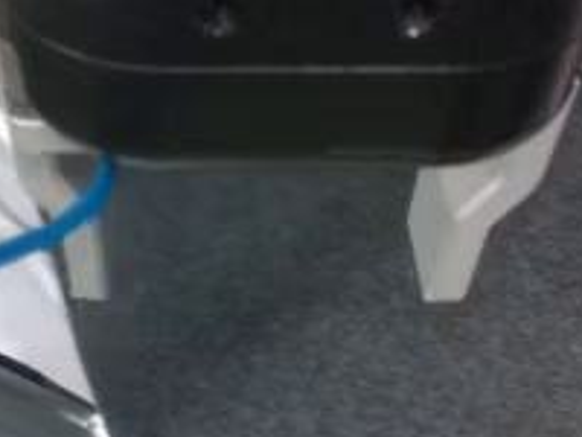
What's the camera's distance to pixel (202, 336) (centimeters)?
Depth: 59 cm.
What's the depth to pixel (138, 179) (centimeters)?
Pixel (138, 179) sits about 71 cm away.
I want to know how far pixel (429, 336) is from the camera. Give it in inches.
Its depth is about 21 in.
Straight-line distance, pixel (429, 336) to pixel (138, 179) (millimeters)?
My estimate is 287 mm.
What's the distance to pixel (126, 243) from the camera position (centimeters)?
Around 67 cm.
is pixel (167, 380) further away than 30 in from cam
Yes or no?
No
